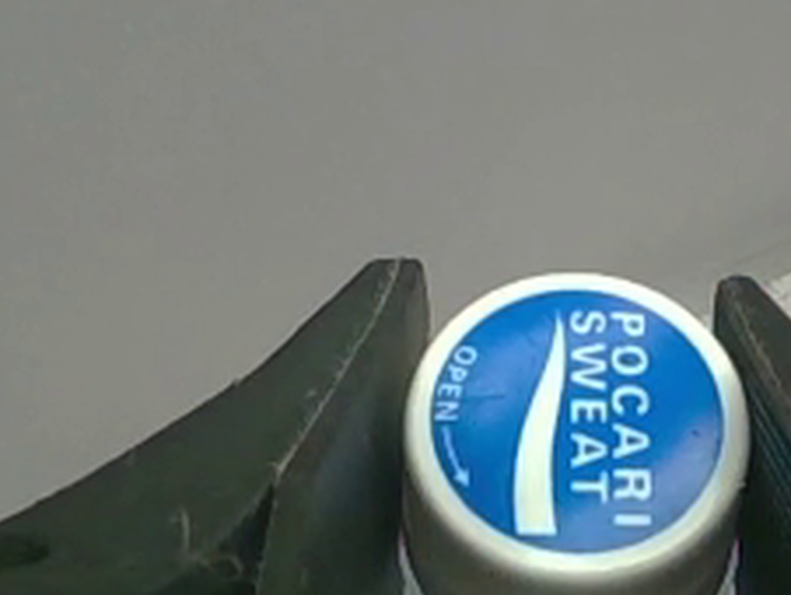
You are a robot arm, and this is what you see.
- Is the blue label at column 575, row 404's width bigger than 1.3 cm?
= yes
